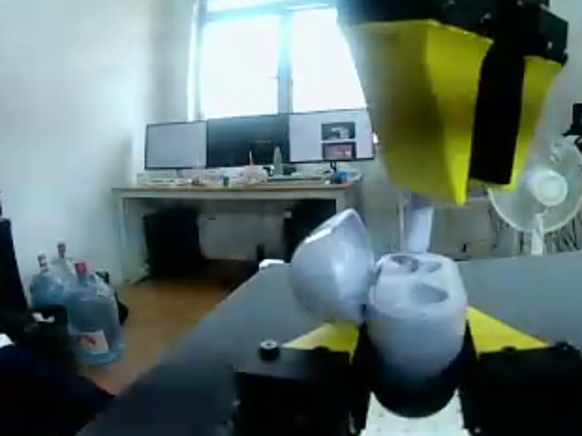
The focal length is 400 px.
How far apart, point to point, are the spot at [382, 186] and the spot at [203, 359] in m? 2.37 m
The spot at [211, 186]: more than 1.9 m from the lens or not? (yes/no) Yes
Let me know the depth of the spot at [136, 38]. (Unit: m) 2.80 m
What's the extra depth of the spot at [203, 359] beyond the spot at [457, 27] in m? 0.35 m
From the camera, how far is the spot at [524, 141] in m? 0.09 m
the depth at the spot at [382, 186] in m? 2.64 m
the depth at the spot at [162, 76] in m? 3.18 m
